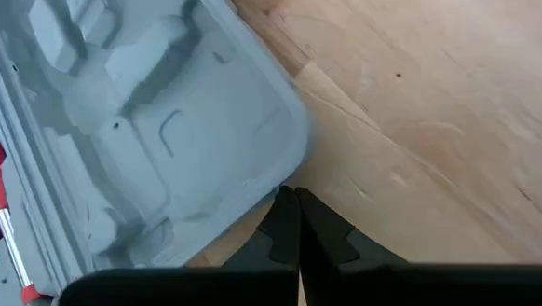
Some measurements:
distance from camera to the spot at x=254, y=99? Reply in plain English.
From where the picture was taken, the spot at x=254, y=99 is about 11.1cm away.
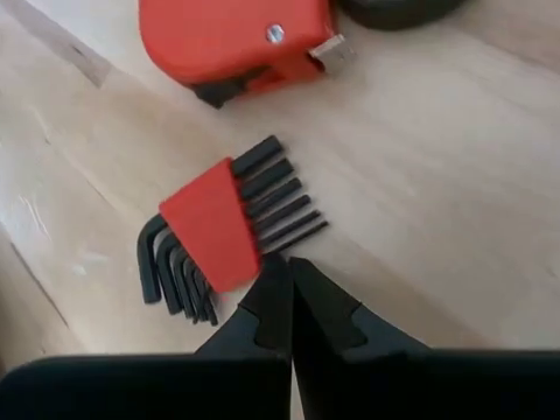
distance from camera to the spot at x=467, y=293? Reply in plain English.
From where the picture was taken, the spot at x=467, y=293 is about 8.2cm away.
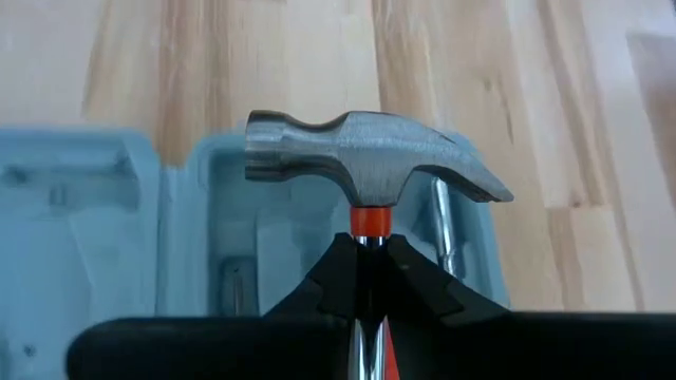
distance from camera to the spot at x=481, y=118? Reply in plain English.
From where the picture was taken, the spot at x=481, y=118 is about 18.2cm away.
